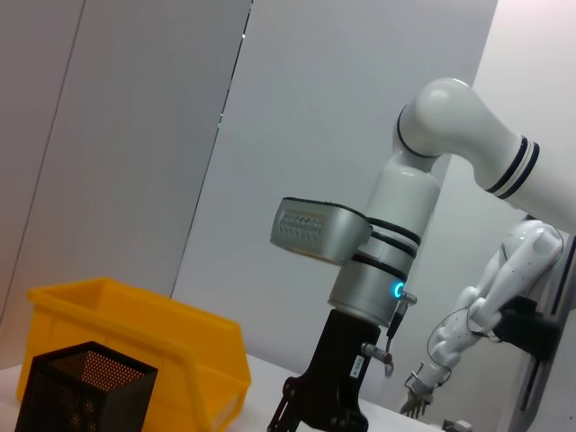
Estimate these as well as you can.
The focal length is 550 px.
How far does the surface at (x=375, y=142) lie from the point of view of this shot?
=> Estimated at 91.7 centimeters.
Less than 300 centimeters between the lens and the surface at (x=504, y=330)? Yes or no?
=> yes
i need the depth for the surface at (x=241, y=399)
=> Approximately 62.1 centimeters.
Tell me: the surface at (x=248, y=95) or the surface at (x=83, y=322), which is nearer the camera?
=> The surface at (x=83, y=322) is closer to the camera.
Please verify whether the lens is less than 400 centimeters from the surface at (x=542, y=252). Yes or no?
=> yes
